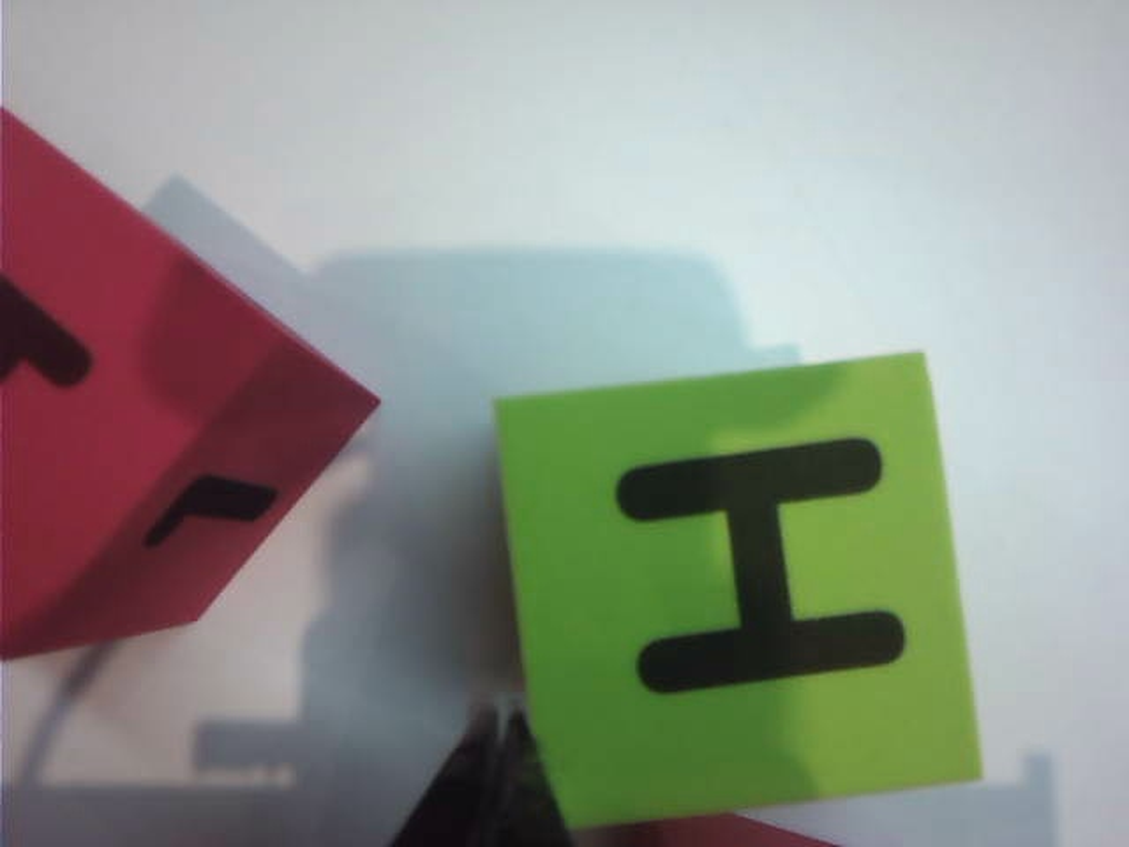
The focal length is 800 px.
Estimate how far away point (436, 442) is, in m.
0.148
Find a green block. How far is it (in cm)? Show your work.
Pixel: (741, 583)
Edge pixels: (519, 616), (954, 563)
Apparent size = √((954 - 519)² + (616 - 563)²) = 438 px
Real size ≈ 5.2 cm
Depth = focal length × real size / apparent size = 800 × 5.2 / 438 = 9.5 cm
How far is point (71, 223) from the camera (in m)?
0.101
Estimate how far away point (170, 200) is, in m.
0.154
